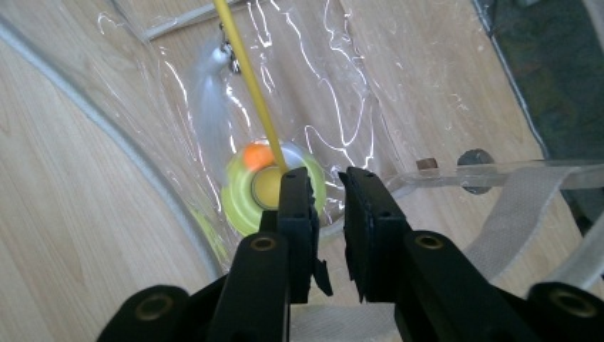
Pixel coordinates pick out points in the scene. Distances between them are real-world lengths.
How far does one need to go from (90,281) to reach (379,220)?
29.6 centimetres

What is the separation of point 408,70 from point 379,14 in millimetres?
66

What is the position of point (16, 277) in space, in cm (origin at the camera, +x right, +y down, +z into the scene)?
(-24.3, 9.1, 26.3)

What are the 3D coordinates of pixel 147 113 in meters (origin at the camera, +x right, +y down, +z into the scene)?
(-0.143, -0.053, 0.285)

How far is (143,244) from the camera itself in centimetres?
28.0

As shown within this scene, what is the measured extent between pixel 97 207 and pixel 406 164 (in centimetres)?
29.9

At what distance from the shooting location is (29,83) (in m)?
0.271

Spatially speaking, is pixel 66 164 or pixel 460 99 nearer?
pixel 66 164

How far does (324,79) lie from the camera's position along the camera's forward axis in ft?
1.027

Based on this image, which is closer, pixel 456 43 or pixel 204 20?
pixel 204 20

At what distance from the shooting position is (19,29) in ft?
0.897

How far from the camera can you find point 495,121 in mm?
343

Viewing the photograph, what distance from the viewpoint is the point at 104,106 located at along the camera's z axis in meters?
0.280

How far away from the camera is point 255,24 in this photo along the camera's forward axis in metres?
0.304

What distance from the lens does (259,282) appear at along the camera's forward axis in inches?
2.38

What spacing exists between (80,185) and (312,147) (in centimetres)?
21.4

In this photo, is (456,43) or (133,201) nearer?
(133,201)
